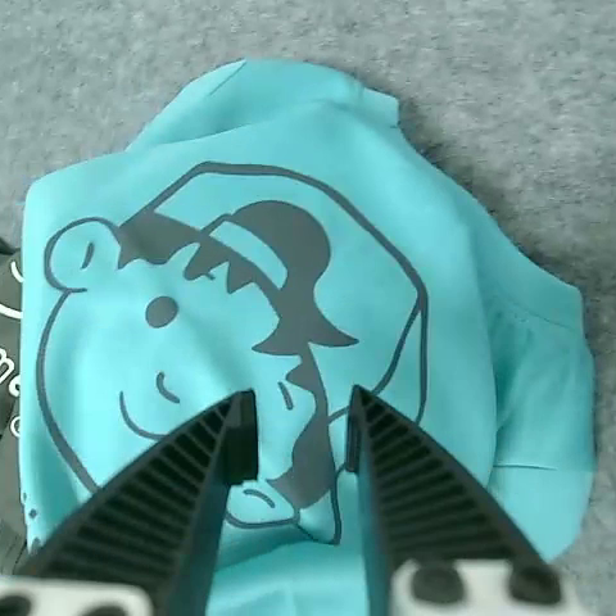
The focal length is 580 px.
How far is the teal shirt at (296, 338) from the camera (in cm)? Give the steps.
Physical span ≈ 20.1 cm
Endpoints: (22, 338), (584, 338)
Apparent span = 584 − 22 = 562 px
Depth = focal length × physical span ÷ apparent span = 580 × 20.1 ÷ 562 = 20.7 cm
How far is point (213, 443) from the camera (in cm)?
11.3
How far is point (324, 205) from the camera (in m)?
0.204
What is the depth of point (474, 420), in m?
0.199
